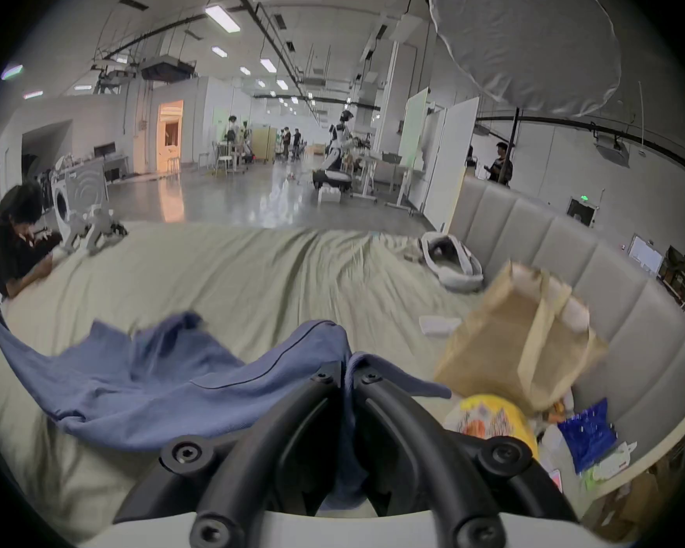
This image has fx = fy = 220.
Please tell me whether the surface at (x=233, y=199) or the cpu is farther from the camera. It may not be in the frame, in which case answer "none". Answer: none
